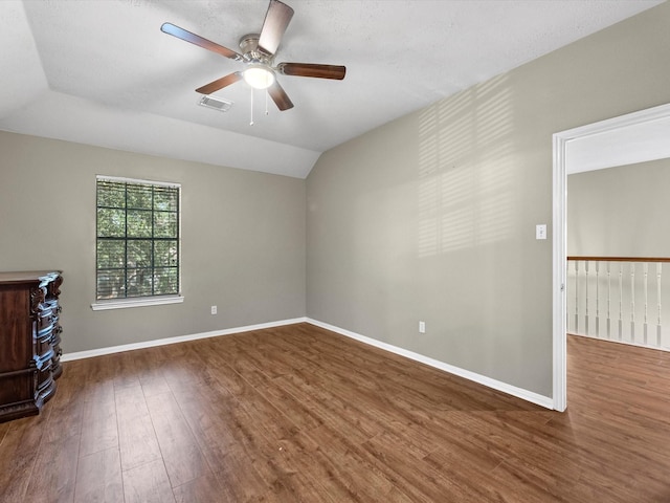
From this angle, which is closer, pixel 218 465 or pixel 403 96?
pixel 218 465

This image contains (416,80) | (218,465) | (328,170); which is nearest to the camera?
(218,465)

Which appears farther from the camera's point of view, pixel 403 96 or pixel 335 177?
pixel 335 177

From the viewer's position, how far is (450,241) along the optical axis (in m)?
3.09

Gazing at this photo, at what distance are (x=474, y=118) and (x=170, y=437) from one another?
354 cm

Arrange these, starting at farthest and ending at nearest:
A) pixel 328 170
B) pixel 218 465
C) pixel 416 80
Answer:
pixel 328 170
pixel 416 80
pixel 218 465

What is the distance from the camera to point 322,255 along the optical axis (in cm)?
488

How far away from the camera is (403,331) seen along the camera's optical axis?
356 centimetres

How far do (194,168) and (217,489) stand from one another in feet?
12.5

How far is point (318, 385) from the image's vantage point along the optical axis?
2.79 metres

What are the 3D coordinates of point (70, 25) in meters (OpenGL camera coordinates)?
(-1.75, 1.49, -2.03)

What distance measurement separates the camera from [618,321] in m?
4.12

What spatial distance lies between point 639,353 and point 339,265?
376 cm

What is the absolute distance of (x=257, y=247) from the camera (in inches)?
189

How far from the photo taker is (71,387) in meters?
2.77

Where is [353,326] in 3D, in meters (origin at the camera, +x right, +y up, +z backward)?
(0.25, -1.04, -4.27)

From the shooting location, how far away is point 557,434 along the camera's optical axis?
2.02 m

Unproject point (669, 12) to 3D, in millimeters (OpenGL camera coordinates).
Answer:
(2023, 1447, -1856)

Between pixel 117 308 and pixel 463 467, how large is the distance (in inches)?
154

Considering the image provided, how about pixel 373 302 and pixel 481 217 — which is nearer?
pixel 481 217

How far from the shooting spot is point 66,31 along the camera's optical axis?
2.08 metres

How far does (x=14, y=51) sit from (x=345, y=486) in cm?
354

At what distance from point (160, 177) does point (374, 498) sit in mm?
4140
